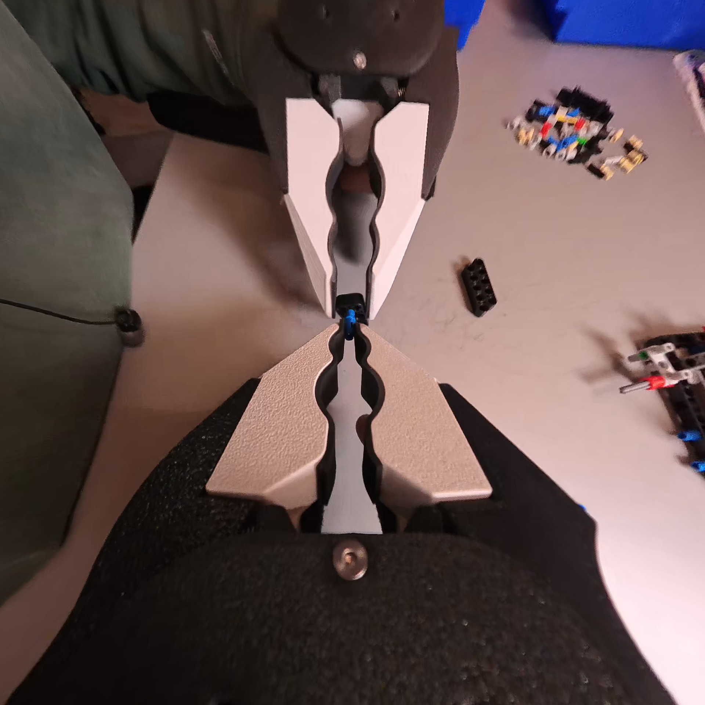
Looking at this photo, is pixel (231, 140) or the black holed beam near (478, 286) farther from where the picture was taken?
pixel (231, 140)
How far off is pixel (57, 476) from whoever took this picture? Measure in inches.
5.7 in
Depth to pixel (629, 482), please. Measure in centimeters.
16.4 cm
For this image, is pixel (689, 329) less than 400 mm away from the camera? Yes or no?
yes
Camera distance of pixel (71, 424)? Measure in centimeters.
15.2 cm
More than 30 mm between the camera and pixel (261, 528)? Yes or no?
yes
